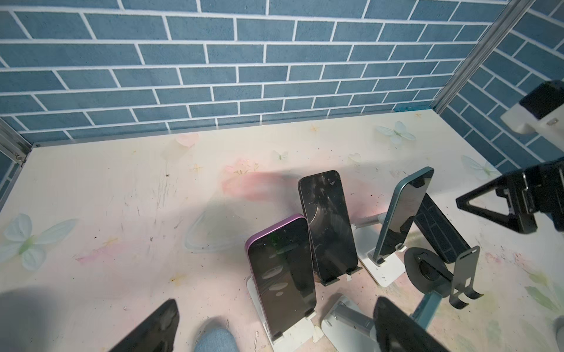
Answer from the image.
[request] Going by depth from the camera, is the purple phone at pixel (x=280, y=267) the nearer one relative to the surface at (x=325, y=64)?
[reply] yes
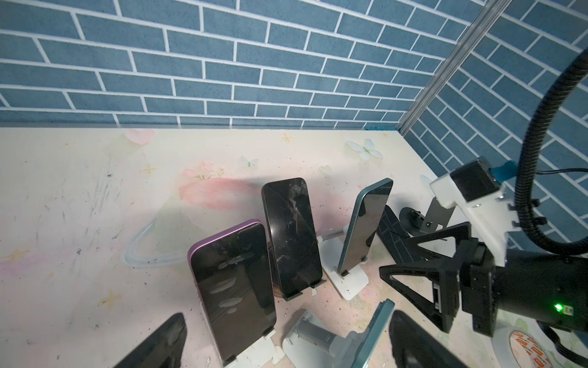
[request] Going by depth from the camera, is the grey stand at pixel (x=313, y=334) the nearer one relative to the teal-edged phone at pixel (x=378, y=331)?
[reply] no
